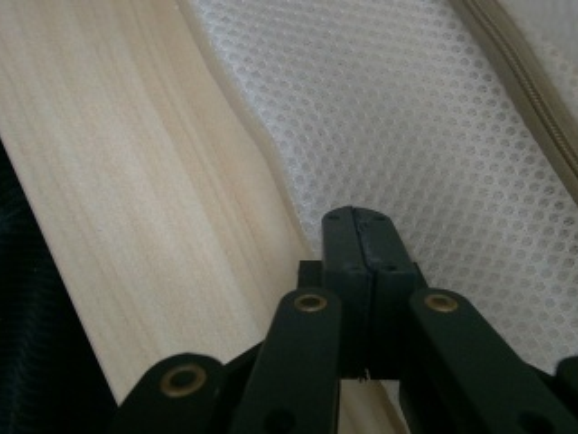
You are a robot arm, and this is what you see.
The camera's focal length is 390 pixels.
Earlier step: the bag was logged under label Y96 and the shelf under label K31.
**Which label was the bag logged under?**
Label Y96

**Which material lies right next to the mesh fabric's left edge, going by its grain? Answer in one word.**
Wood

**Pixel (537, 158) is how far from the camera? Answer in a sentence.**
The depth is 10.0 centimetres.

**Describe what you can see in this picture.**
A dark gripper with closed fingers and brass-coloured joints is in front of a pale wood-grained board and a white mesh fabric item with a beige zipper.

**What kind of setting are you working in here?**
It's a close-up of a pale wood-grained surface beside white mesh fabric, with a dark area at the left edge.

